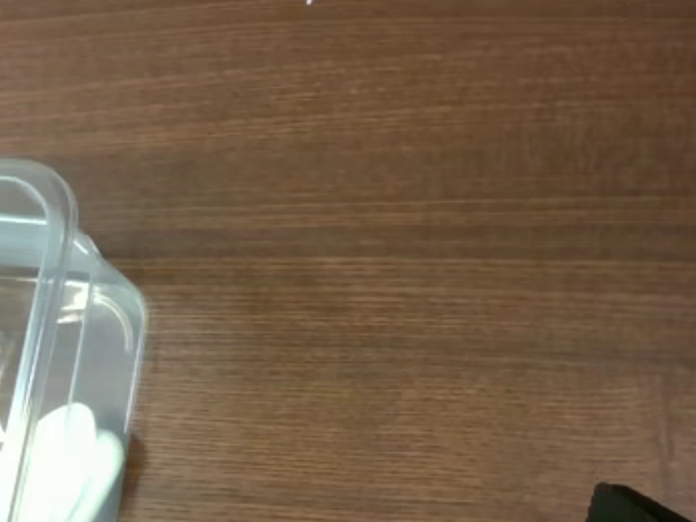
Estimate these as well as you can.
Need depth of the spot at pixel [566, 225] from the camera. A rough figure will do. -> It's roughly 272 millimetres from the lens.
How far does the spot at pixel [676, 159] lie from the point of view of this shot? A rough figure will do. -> Depth: 278 millimetres.
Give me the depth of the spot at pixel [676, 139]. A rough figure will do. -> Somewhere near 281 millimetres.
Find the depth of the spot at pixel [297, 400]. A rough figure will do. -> I'd say 256 millimetres.
